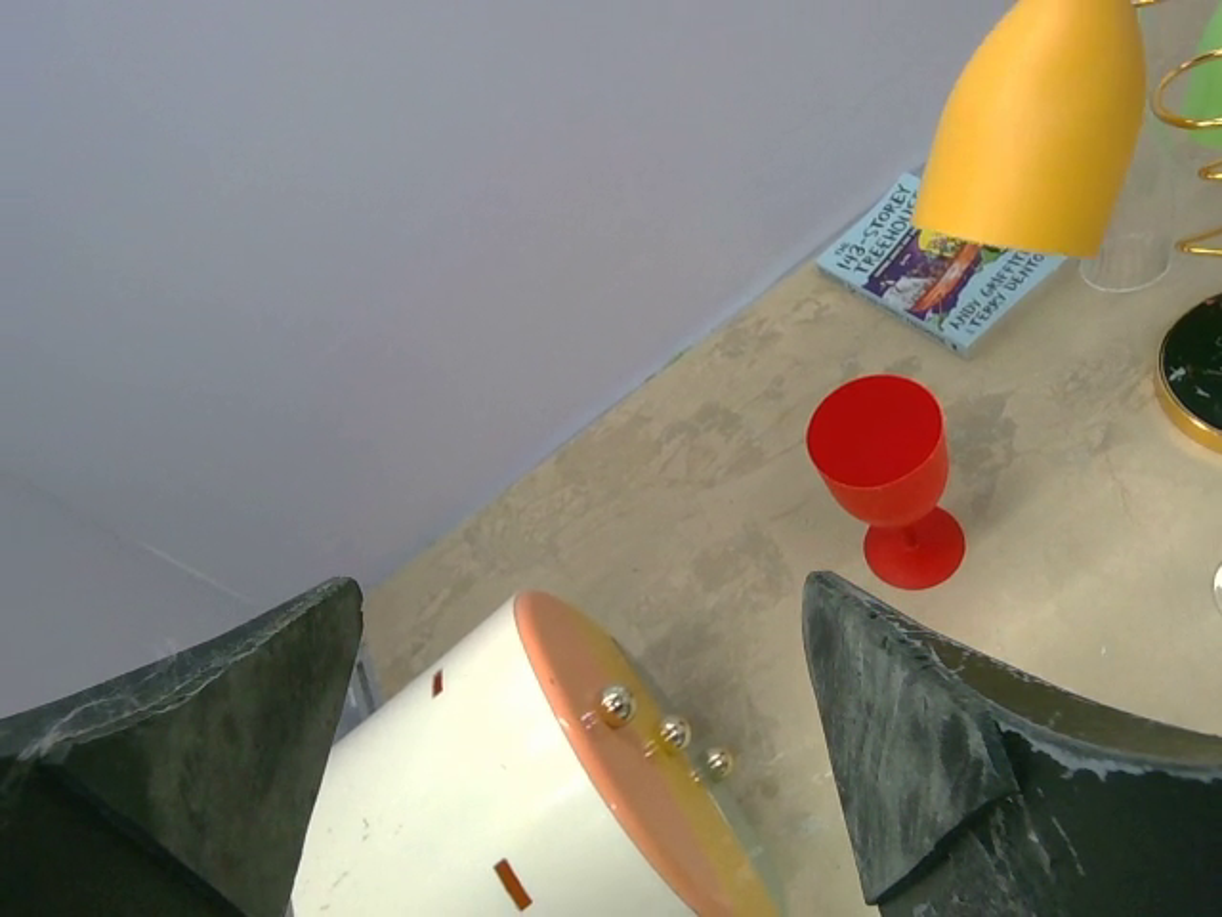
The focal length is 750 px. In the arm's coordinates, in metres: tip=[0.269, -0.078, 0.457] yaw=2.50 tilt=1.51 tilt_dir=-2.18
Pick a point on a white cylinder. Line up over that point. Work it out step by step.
White cylinder: at (468, 774)
Where the gripper would land: (899, 897)
Gap right in the image ≈ -0.156 m
Gap up in the image ≈ 0.030 m
Image right, in the arm's axes = (cos(yaw), sin(yaw)) = (cos(2.50), sin(2.50)) = (-0.801, 0.598)
Image up, in the arm's axes = (-sin(yaw), cos(yaw)) = (-0.598, -0.801)
Move = gap right · image right + gap up · image up = -0.156 · (-0.801, 0.598) + 0.030 · (-0.598, -0.801) = (0.107, -0.117) m
New position = tip + move = (0.269, -0.078) + (0.107, -0.117) = (0.376, -0.195) m
Distance to move = √(0.107² + (-0.117)²) = 0.159 m
Lined up before moving (within 0.02 m)? 0.159 ≥ 0.02, so no
